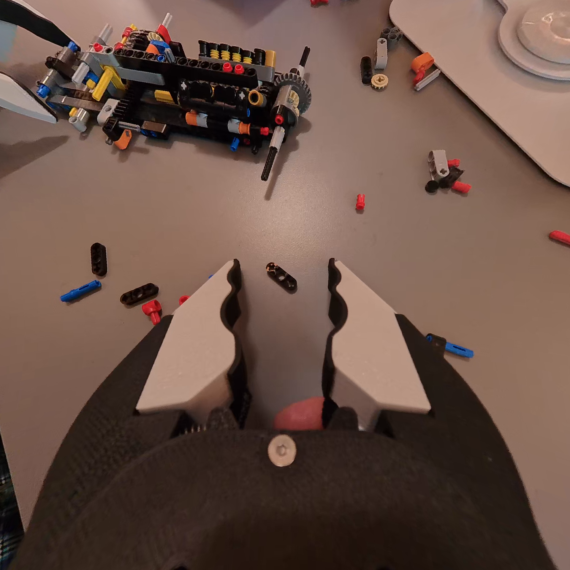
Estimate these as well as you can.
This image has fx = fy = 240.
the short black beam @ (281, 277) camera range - 154 mm
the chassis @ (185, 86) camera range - 155 mm
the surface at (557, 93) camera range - 173 mm
